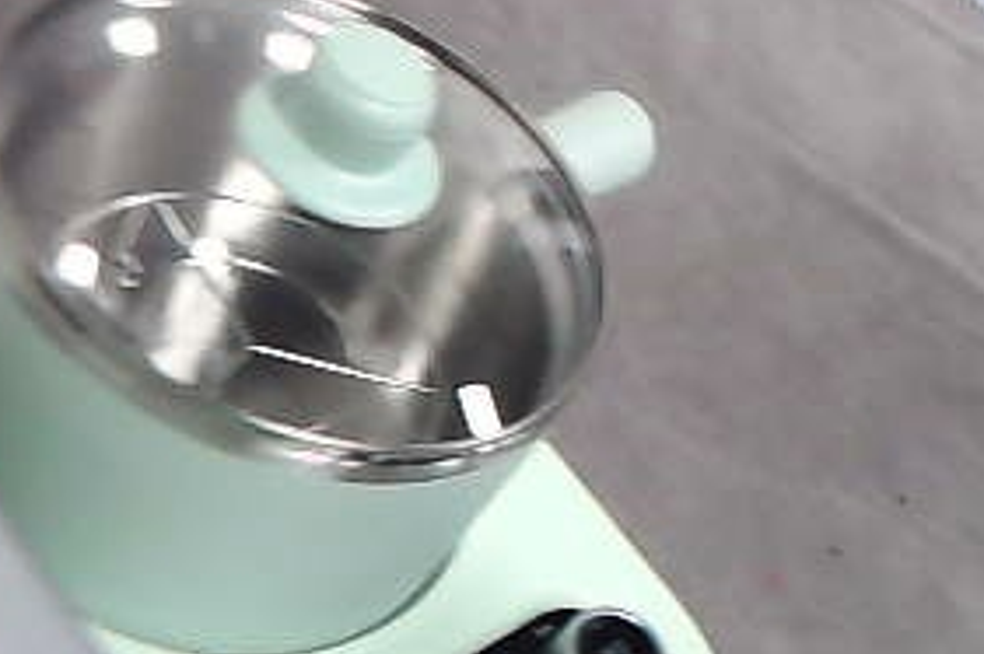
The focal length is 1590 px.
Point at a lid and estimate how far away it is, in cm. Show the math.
Position in the image: (278, 215)
Edges: (2, 51), (560, 386)
Apparent size = √((560 - 2)² + (386 - 51)²) = 651 px
True size ≈ 15.2 cm
Distance from the camera = focal length · true size / apparent size = 1590 · 15.2 / 651 = 37.1 cm
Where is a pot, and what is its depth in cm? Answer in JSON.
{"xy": [159, 494], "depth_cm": 35.1}
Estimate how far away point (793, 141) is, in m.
0.777
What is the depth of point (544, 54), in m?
0.724
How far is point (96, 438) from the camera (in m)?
0.345
